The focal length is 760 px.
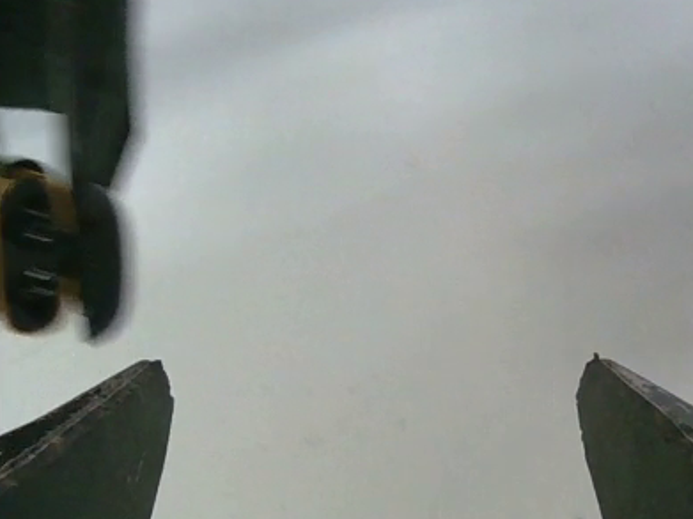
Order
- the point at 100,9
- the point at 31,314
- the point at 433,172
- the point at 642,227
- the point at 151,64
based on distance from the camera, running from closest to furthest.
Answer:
the point at 100,9, the point at 31,314, the point at 642,227, the point at 433,172, the point at 151,64

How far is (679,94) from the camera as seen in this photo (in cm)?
56.1

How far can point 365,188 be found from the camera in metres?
0.54

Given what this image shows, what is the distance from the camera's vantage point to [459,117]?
56.8 cm

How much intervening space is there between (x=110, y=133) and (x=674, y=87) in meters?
0.47

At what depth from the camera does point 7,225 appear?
228mm

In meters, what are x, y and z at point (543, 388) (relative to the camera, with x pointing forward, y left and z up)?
(0.454, -0.119, -0.078)

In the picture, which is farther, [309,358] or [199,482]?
[309,358]

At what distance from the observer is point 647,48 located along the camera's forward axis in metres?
0.59

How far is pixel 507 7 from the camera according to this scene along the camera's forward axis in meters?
0.62

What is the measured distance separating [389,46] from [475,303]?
23.8 cm

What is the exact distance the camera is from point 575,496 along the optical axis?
0.42 m

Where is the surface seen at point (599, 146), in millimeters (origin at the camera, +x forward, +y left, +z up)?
(543, -182, 81)

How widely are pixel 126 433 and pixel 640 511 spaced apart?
0.266ft

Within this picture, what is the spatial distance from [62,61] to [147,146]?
366mm

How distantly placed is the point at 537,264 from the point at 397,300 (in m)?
0.10

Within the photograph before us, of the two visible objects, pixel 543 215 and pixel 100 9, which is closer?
pixel 100 9

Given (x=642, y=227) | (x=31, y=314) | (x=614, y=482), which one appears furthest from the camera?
(x=642, y=227)

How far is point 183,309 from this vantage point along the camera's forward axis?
50.6cm

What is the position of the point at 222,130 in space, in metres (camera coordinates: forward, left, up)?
(0.583, 0.093, 0.097)

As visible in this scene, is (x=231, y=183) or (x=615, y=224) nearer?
(x=615, y=224)

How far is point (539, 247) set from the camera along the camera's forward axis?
0.51m

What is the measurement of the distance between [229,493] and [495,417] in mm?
162
